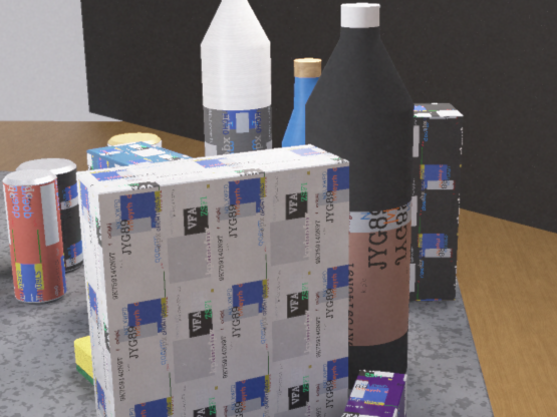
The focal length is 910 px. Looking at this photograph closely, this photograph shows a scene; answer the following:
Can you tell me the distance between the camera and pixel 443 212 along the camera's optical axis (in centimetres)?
91.1

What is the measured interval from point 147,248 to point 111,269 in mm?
25

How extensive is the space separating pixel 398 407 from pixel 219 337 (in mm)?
142

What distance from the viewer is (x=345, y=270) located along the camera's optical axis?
0.625 meters

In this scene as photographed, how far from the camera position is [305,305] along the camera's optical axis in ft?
2.031

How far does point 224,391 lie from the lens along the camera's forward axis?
60.9 centimetres

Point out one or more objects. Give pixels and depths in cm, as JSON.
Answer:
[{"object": "bottle", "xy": [379, 155], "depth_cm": 70.3}, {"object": "can", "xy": [35, 236], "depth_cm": 92.3}]

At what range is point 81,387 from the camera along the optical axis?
772 millimetres

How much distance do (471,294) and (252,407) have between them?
2231mm

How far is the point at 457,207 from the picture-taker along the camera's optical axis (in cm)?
91.0

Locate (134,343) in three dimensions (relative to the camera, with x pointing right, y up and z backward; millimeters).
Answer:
(-90, -85, -573)

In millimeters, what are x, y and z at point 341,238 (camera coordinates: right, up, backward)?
(43, -20, -617)

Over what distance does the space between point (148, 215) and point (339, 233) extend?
5.35 inches

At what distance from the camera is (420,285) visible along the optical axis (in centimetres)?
93.4

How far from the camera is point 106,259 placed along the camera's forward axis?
0.551m
